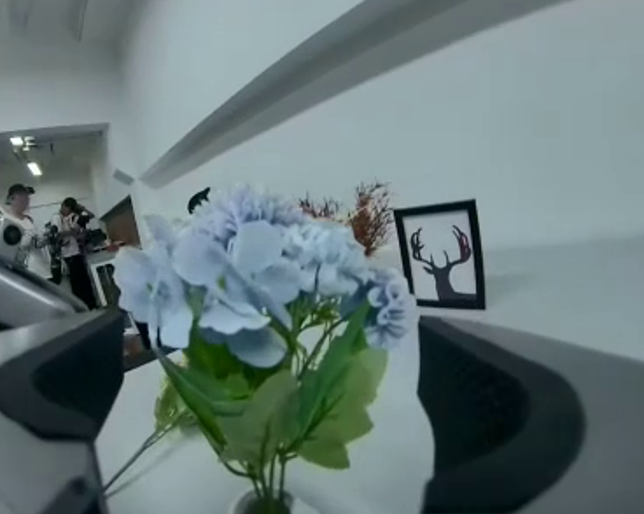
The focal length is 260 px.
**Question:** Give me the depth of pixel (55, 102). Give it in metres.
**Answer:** 1.376 m

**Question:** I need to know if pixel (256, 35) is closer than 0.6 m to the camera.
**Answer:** no

